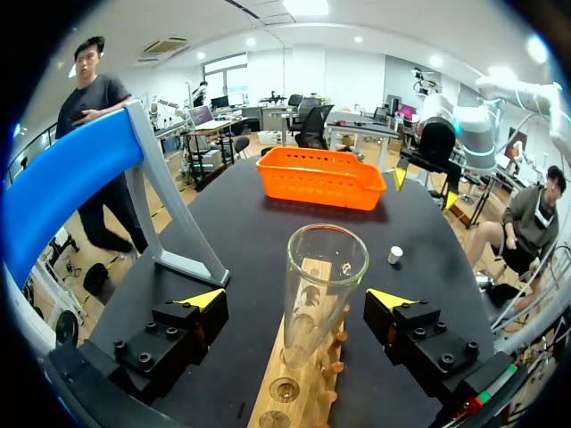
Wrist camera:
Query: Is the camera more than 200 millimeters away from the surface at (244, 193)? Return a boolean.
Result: true
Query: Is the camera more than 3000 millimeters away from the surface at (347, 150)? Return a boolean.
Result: false
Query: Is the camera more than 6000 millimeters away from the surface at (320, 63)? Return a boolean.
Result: false
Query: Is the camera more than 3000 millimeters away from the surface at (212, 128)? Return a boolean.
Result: false
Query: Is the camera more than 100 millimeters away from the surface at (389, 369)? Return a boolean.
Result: true
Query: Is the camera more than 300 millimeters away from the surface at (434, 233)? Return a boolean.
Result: true
